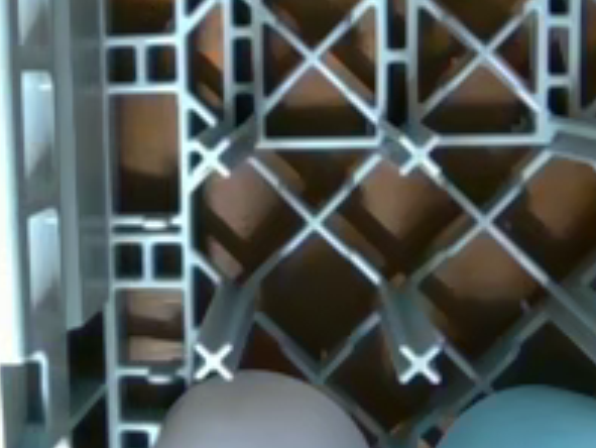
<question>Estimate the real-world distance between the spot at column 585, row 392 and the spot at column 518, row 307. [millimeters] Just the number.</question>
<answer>34</answer>
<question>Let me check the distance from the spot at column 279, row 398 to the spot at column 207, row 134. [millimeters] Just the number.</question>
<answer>90</answer>
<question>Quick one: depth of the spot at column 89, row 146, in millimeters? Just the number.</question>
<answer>314</answer>
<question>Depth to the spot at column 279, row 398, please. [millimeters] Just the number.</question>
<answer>320</answer>
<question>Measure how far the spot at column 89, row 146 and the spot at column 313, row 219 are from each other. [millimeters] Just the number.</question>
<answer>77</answer>
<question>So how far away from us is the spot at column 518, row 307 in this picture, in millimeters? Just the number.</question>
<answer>344</answer>
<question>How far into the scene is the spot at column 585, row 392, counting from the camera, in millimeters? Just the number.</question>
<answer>338</answer>
